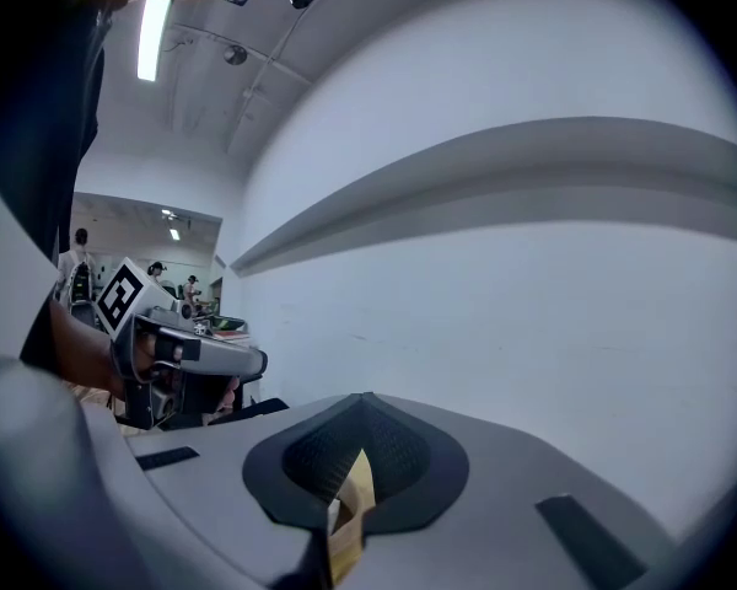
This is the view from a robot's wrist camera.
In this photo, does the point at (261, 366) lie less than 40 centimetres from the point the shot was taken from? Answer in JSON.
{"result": true}

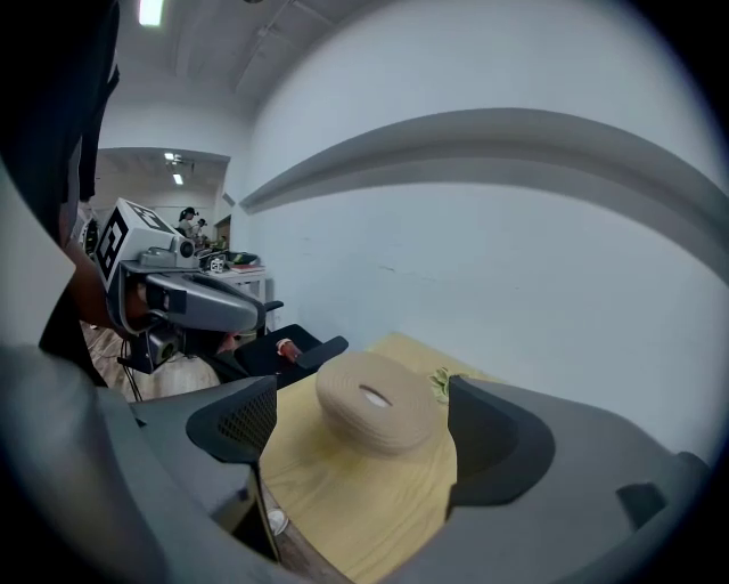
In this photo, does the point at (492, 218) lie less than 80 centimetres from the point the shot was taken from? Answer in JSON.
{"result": true}

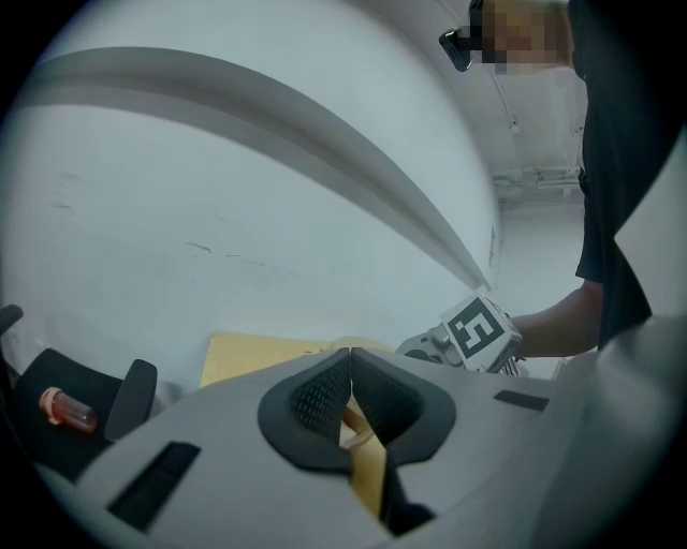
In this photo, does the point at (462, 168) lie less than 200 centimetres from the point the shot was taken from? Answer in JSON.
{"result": true}

